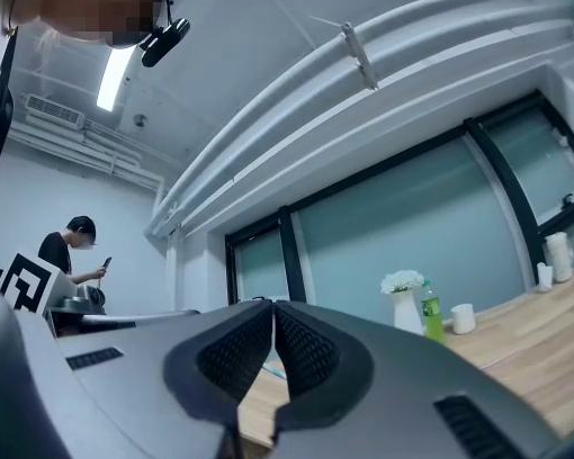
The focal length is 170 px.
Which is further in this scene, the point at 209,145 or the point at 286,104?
the point at 209,145

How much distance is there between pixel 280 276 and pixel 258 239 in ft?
1.568

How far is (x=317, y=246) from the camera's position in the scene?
138.5 cm

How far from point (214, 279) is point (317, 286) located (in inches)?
42.73

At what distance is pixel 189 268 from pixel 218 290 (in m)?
0.579

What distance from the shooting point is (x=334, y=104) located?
849 mm

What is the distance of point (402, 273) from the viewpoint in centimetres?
46.8

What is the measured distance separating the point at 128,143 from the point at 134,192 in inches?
30.26

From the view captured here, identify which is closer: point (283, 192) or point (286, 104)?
point (286, 104)

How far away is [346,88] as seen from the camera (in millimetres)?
754

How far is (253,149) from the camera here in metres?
1.087

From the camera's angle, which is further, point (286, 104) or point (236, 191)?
point (236, 191)

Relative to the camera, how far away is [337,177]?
1.247m

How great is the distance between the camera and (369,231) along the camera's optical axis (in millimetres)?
1167

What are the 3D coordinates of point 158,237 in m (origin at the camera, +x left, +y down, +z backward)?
(1.863, 0.146, -2.087)

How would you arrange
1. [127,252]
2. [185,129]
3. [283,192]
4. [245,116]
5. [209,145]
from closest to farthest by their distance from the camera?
[245,116] → [209,145] → [283,192] → [127,252] → [185,129]

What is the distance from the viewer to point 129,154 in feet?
5.532

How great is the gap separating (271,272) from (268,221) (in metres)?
0.501

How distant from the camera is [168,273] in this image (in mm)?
1872

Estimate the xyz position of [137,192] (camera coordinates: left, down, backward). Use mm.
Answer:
(2214, -519, -1967)

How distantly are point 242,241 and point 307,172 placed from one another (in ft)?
3.580

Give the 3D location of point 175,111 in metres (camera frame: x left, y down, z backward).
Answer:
(1.477, -1.555, -1.685)

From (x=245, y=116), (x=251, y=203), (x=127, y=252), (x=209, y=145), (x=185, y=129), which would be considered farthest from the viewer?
(x=185, y=129)
